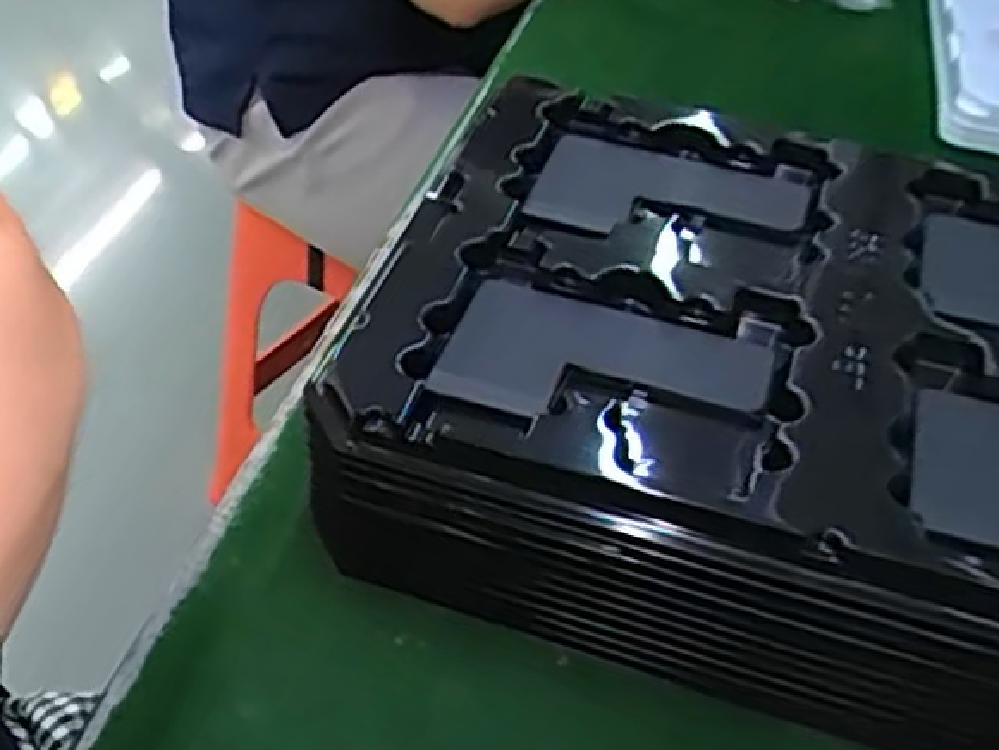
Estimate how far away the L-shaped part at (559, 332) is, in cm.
32.5
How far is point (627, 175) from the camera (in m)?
0.39
